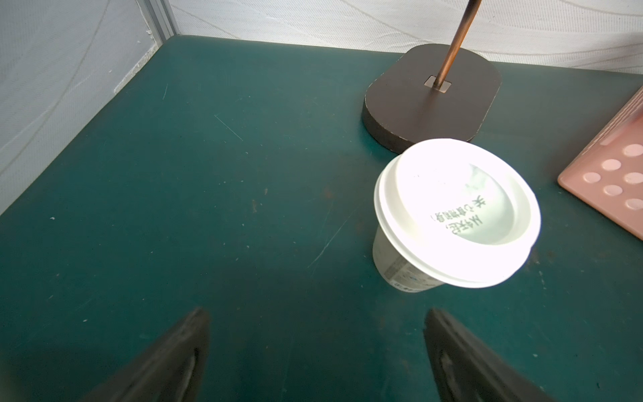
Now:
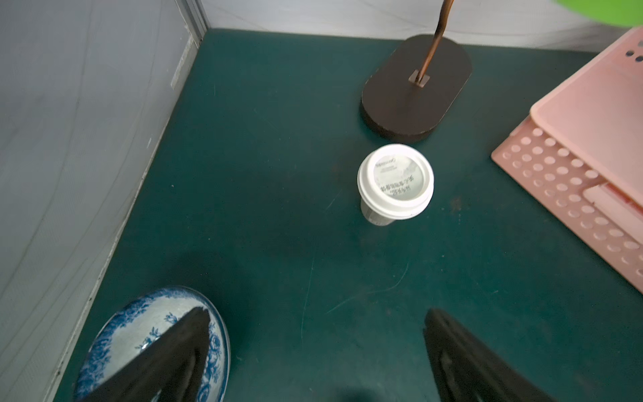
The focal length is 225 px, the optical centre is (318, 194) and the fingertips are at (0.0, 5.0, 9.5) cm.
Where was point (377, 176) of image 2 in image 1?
[415, 193]
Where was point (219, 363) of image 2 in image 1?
out of view
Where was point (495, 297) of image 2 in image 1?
out of view
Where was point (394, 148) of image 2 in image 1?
[439, 142]
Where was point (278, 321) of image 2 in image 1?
out of view
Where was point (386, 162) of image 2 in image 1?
[429, 165]
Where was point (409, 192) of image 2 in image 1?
[483, 228]
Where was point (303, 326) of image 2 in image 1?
out of view
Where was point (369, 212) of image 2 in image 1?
[396, 267]
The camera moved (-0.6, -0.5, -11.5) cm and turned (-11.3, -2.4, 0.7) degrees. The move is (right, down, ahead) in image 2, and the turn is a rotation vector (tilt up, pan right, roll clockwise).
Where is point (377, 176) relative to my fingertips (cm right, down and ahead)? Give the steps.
In image 1: (415, 193)
Lens distortion: small
Corrected for the turn = (415, 193) rotated by (11.3, 2.4, -0.7) degrees = (428, 146)
Disparity in x = 428 - 377 = 51 px
Pixels from centre = 428 - 318 = 110 px
Depth = (focal length * move right - pixels from centre * move ahead) / disparity = (225 * (-0.6) - 110 * (-11.5)) / 51 = (-135 - (-1265)) / 51 = 1130 / 51 = 22.2 cm
Right of the camera = (x - centre x) * depth / focal length = (377 - 318) * 22.2 / 225 = 5.8 cm
Down from the camera = (y - centre y) * depth / focal length = (176 - 194) * 22.2 / 225 = -1.8 cm
Offset = (right, down, depth) - fingertips = (5.8, -1.8, 22.2) - (0.0, 5.0, 9.5) = (5.8, -6.8, 12.7) cm
Between the fingers? no
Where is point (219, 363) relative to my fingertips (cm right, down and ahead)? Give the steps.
In image 1: out of view, so can't triangulate
Depth by eye ≈ 20.4 cm
Right of the camera ≈ -8.9 cm
Down from the camera ≈ 14.4 cm
Offset = (right, down, depth) - fingertips = (-8.9, 14.4, 20.4) - (0.0, 5.0, 9.5) = (-8.9, 9.4, 10.9) cm
Between the fingers? no
